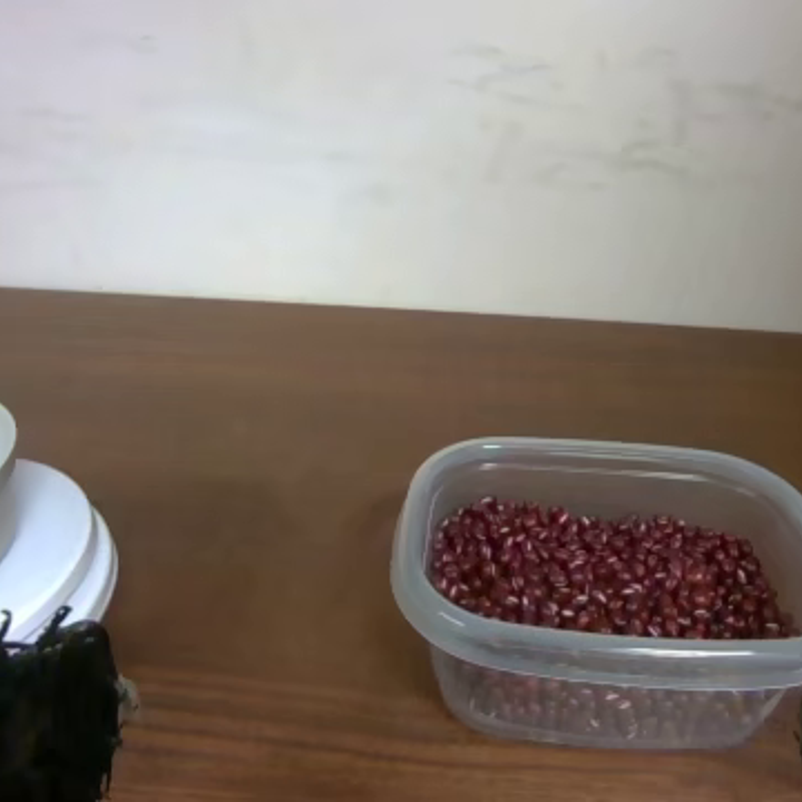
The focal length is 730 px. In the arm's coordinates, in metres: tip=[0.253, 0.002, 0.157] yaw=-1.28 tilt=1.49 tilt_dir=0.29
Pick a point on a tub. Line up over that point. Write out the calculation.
Tub: at (624, 584)
Spot straight below the gripper: below the image
Gap right in the image ≈ 0.062 m
Gap up in the image ≈ 0.145 m
Image right, in the arm's axes = (cos(yaw), sin(yaw)) = (cos(-1.28), sin(-1.28)) = (0.287, -0.958)
Image up, in the arm's axes = (-sin(yaw), cos(yaw)) = (0.958, 0.287)
Move = gap right × image right + gap up × image up = 0.062 × (0.287, -0.958) + 0.145 × (0.958, 0.287) = (0.157, -0.018) m
Target = tip + move = (0.253, 0.002) + (0.157, -0.018) = (0.410, -0.016) m
Distance to move = √(0.157² + (-0.018)²) = 0.158 m
Lined up before the move (within 0.02 m)? 0.158 ≥ 0.02, so no
